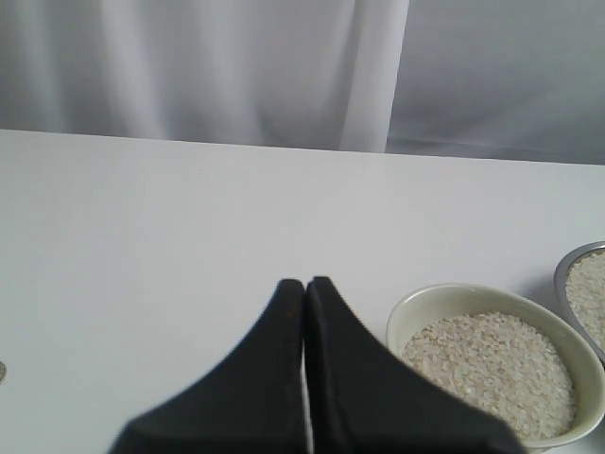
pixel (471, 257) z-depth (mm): 455
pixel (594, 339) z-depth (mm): 349
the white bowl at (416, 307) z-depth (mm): 337
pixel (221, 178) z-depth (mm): 575
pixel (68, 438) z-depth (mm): 293
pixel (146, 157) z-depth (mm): 621
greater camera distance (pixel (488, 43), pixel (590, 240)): pixel (488, 43)
